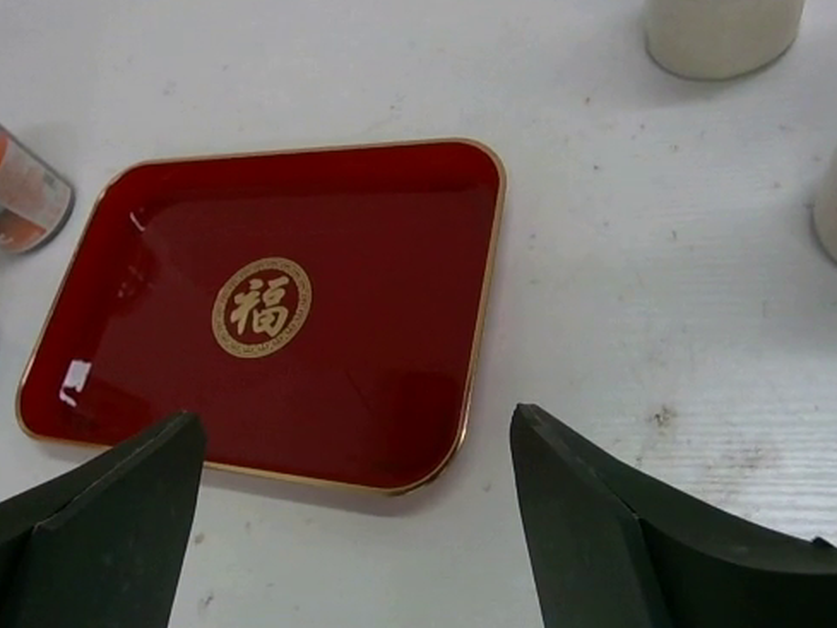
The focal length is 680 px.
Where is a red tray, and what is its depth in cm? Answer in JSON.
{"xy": [293, 296], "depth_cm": 33.0}
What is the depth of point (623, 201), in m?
0.293
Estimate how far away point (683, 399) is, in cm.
25.0
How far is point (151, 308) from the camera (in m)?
0.360
